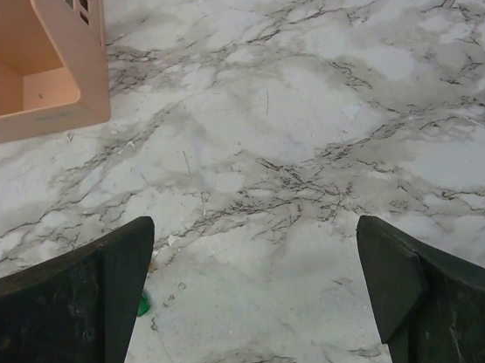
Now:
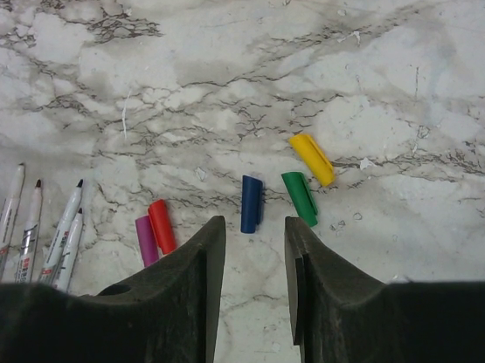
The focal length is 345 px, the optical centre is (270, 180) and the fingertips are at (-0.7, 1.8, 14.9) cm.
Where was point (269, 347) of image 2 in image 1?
out of view
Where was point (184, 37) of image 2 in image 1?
out of view
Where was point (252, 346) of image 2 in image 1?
out of view
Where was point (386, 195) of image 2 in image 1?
[197, 258]
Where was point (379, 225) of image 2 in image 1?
[201, 286]
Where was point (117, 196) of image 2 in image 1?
out of view
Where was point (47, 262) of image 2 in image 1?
out of view
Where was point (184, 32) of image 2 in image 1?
out of view
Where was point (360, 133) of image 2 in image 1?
[159, 216]
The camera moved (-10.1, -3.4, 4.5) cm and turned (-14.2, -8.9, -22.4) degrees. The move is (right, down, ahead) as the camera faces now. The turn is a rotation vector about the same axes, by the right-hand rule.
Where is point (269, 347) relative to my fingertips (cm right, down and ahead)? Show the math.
Match in image 1: out of view, so can't triangulate
Depth by eye ≈ 25.3 cm
Right of the camera ≈ -0.1 cm
Down from the camera ≈ 12.4 cm
Offset = (right, down, depth) − fingertips = (-0.1, 12.4, 25.3) − (-0.7, 1.8, 14.9) = (0.6, 10.6, 10.4) cm
Between the fingers? no
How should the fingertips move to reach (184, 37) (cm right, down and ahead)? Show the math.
Match in image 1: out of view, so can't triangulate
Depth by eye ≈ 26.8 cm
Right of the camera = (x − centre x) × depth ÷ focal length = (184 − 270) × 26.8 ÷ 345 = -6.7 cm
Down from the camera = (y − centre y) × depth ÷ focal length = (37 − 180) × 26.8 ÷ 345 = -11.1 cm
Offset = (right, down, depth) − fingertips = (-6.7, -11.1, 26.8) − (-0.7, 1.8, 14.9) = (-6.0, -12.9, 11.9) cm
Between the fingers? no
